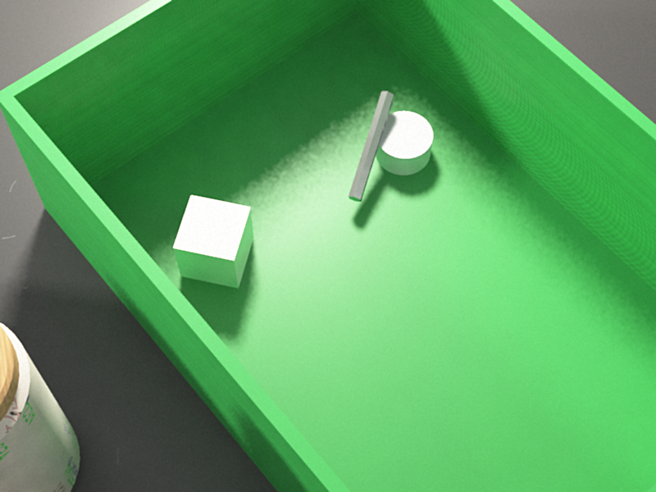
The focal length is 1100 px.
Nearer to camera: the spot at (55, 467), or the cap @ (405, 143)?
The spot at (55, 467).
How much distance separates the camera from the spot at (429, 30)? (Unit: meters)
0.703 m.
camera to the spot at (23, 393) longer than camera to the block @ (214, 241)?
Nope.
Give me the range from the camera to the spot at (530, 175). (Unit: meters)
0.707 m.
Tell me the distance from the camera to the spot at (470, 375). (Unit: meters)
0.642 m.
